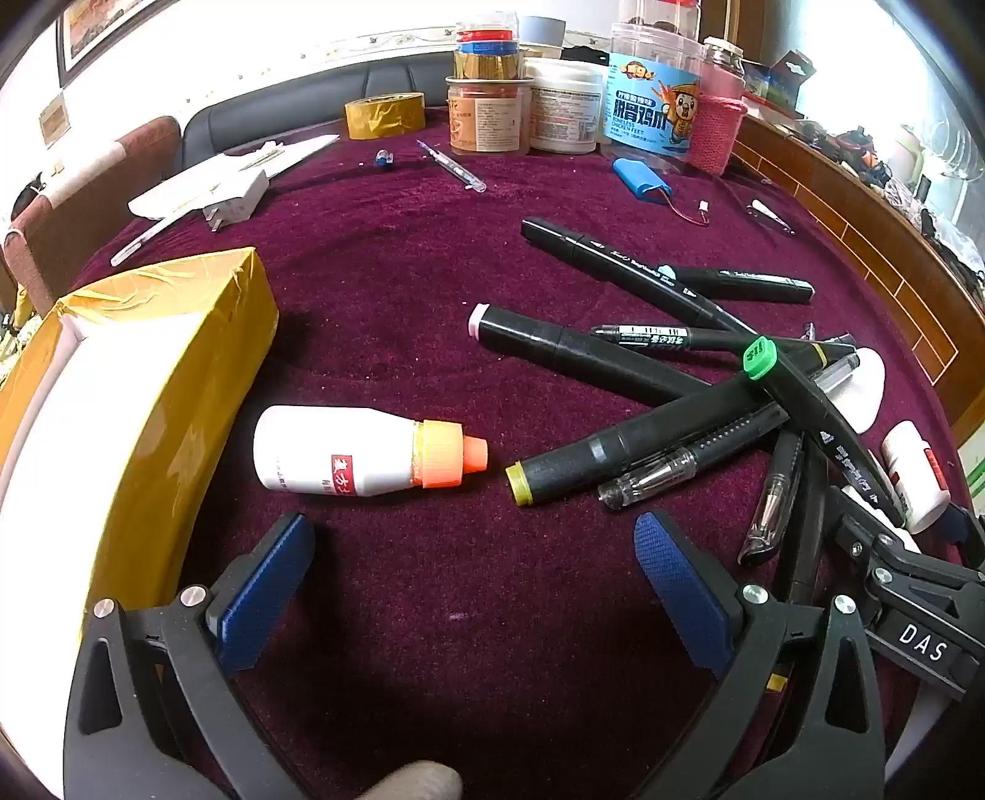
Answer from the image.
- I'm curious how wide the orange cap is. Round it.
- approximately 2 cm
- Find the real distance, not the image one, between the purple cloth at x=431, y=259 and the yellow box at x=204, y=370. Round it.
- approximately 13 cm
- Tell me the distance from the viewpoint to the orange cap. Round it.
- approximately 11 cm
